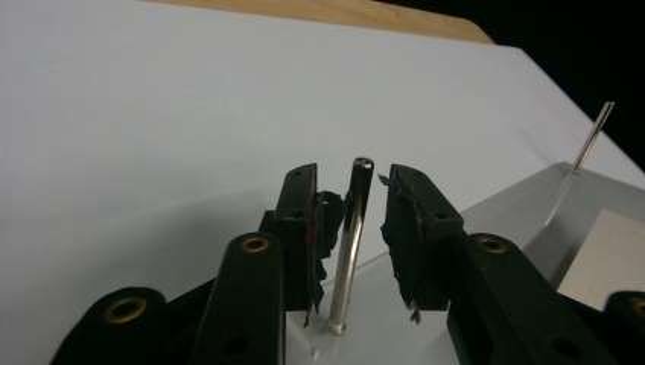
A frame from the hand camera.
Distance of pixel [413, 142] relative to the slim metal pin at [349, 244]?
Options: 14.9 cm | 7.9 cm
14.9 cm
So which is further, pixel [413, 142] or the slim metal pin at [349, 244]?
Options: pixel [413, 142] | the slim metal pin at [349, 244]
pixel [413, 142]
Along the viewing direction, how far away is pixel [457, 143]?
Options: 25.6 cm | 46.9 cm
25.6 cm
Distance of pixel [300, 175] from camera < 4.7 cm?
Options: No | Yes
No
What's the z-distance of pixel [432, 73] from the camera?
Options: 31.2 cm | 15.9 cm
31.2 cm
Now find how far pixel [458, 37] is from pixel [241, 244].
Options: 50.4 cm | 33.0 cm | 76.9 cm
50.4 cm
